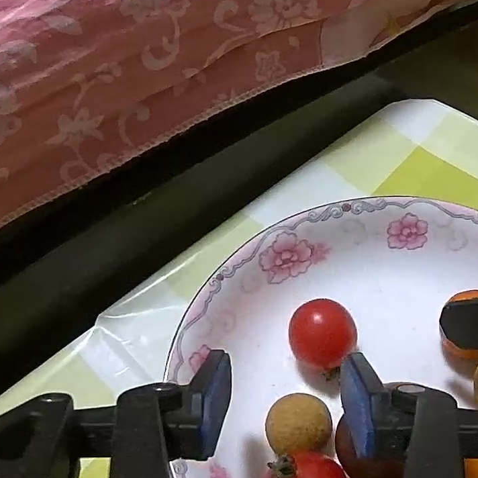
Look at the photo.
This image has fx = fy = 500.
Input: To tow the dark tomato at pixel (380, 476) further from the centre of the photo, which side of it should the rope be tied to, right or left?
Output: Right
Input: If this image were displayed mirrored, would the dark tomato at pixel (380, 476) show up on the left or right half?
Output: Left
